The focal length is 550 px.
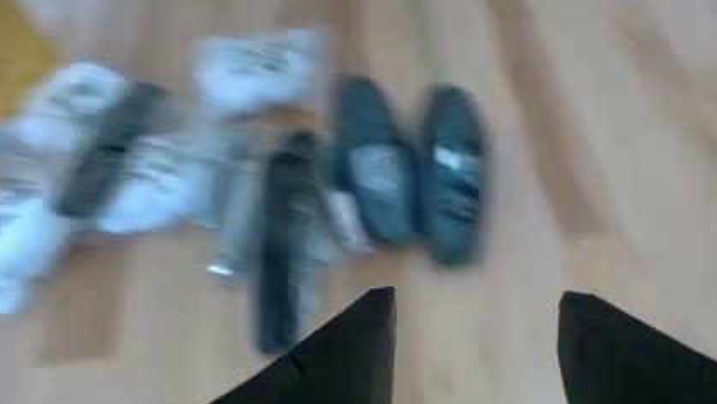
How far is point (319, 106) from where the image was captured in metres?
0.411

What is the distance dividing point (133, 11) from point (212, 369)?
0.342 meters

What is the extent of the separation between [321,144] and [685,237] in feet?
0.765

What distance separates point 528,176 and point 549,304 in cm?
9.0

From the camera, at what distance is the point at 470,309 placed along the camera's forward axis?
0.308m

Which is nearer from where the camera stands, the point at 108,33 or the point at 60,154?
the point at 60,154

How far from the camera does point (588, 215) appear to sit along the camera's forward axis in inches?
12.93

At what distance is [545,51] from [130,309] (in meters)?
0.336

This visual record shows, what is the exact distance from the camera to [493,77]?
40.4 cm

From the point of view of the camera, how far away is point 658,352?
72 mm

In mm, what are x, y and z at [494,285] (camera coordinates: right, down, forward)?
(79, 48, 313)

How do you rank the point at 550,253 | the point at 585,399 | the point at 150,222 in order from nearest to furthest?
the point at 585,399 < the point at 550,253 < the point at 150,222

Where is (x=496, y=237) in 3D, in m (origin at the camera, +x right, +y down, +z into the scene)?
(0.085, 0.022, 0.330)

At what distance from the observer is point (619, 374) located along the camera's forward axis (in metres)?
0.074

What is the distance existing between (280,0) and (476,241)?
0.966 ft

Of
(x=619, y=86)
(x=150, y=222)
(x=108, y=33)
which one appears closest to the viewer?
(x=150, y=222)

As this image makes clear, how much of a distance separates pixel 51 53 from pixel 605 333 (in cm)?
46.6

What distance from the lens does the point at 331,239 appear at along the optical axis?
34.6 centimetres

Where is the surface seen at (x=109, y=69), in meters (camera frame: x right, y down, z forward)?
(-0.196, -0.105, 0.467)

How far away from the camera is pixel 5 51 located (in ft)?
1.310

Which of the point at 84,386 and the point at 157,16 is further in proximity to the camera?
the point at 157,16

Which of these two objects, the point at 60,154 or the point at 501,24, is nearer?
the point at 60,154

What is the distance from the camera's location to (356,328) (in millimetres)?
85
